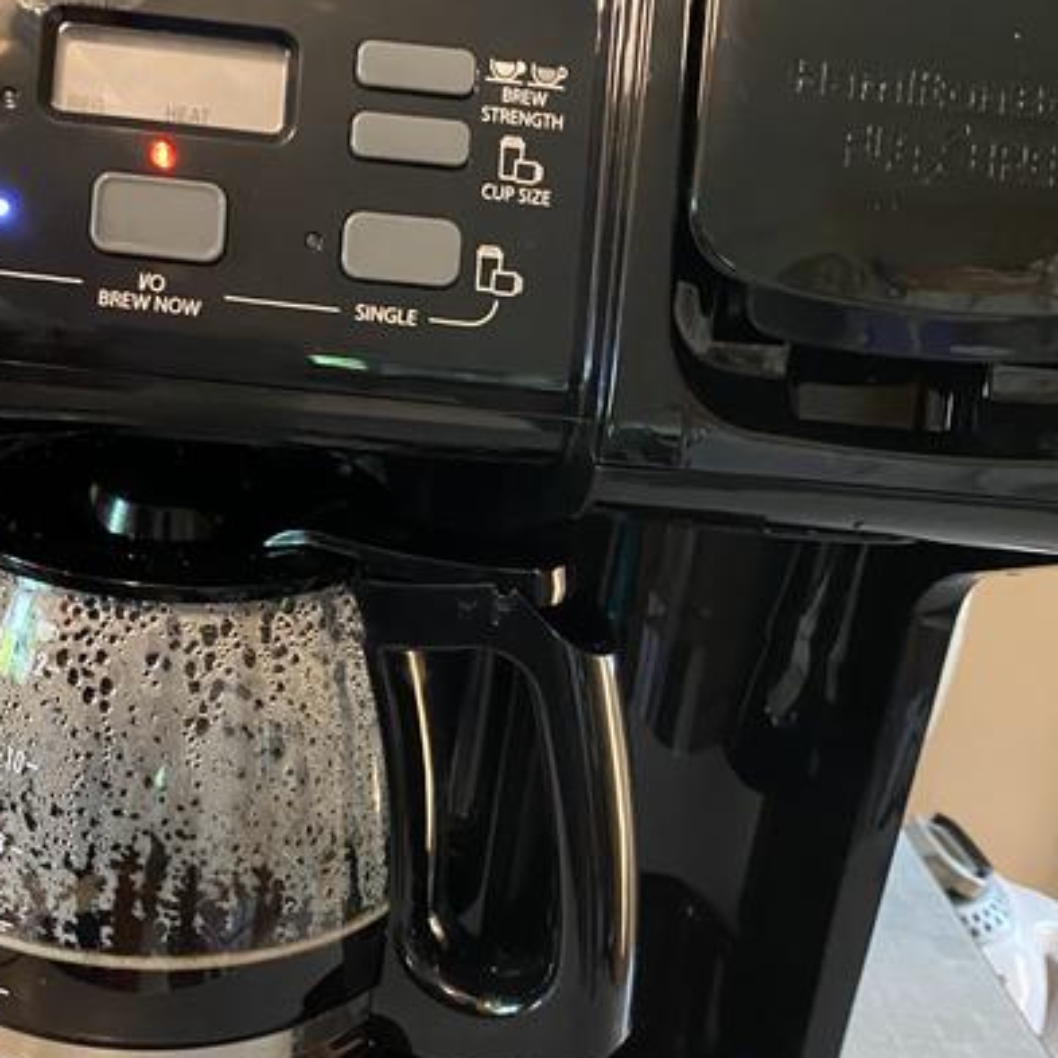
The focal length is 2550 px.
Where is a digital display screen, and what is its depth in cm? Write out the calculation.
Position in the image: (173, 76)
Edges: (55, 65), (289, 90)
Apparent size = sqrt((289 - 55)^2 + (90 - 65)^2) = 235 px
Real size: about 4.9 cm
Depth = focal length * real size / apparent size = 2550 * 4.9 / 235 = 53.2 cm
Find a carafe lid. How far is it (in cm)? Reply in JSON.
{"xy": [138, 512], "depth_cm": 62.6}
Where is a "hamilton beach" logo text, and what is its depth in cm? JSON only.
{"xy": [967, 130], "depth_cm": 53.7}
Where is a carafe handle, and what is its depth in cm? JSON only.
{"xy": [582, 838], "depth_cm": 62.4}
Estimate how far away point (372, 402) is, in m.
0.547
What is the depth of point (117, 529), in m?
0.625
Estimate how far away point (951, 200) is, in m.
0.538
